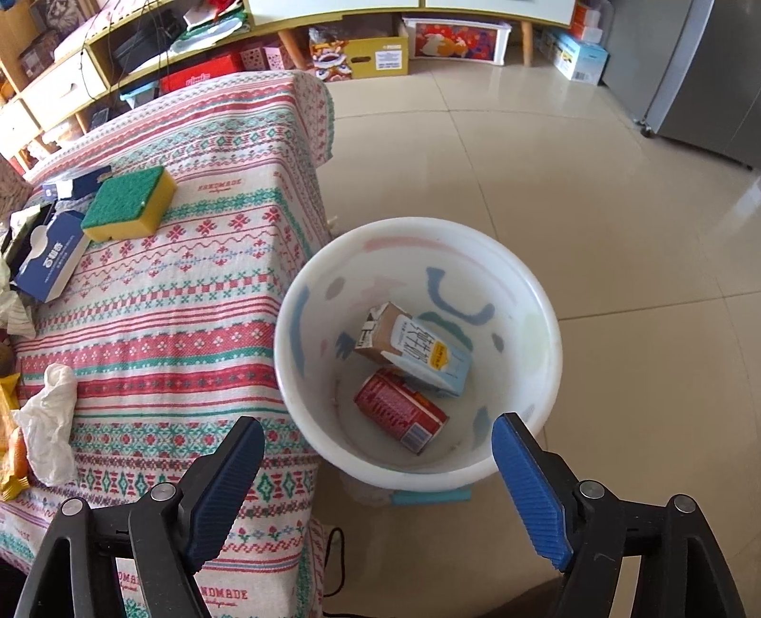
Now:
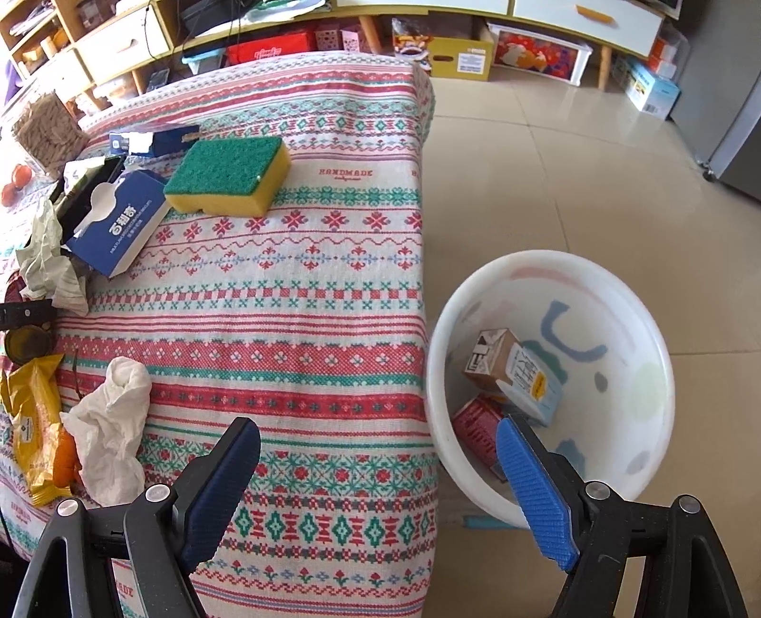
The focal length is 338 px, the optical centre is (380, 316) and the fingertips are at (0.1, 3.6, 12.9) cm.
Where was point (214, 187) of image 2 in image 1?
[112, 217]
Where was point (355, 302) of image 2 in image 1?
[218, 293]
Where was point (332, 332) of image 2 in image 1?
[200, 320]
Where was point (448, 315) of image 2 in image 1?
[295, 292]
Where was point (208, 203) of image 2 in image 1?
[113, 231]
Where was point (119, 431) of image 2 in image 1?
[56, 423]
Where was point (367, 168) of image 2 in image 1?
[237, 177]
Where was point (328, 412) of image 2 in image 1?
[197, 387]
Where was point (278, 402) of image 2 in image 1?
[159, 382]
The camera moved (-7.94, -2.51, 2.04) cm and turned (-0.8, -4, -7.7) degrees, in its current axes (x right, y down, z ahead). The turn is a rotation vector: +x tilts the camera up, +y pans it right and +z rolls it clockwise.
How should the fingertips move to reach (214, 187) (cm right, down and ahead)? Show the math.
Match in image 1: (112, 217)
Lens distortion: too large to triangulate
Estimated depth ≈ 19.9 cm
Right of the camera ≈ -11.4 cm
Down from the camera ≈ -8.9 cm
Offset = (right, down, depth) - fingertips = (-11.4, -8.9, 19.9) - (0.1, 3.6, 12.9) = (-11.5, -12.5, 7.0) cm
Would the fingertips close on that exact spot? no
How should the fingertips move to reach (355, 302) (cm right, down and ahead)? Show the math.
Match in image 1: (218, 293)
Lens distortion: too large to triangulate
Estimated depth ≈ 20.0 cm
Right of the camera = (x - centre x) * depth / focal length = (355 - 380) * 20.0 / 338 = -1.5 cm
Down from the camera = (y - centre y) * depth / focal length = (302 - 316) * 20.0 / 338 = -0.8 cm
Offset = (right, down, depth) - fingertips = (-1.5, -0.8, 20.0) - (0.1, 3.6, 12.9) = (-1.6, -4.4, 7.1) cm
Would the fingertips close on that exact spot? no
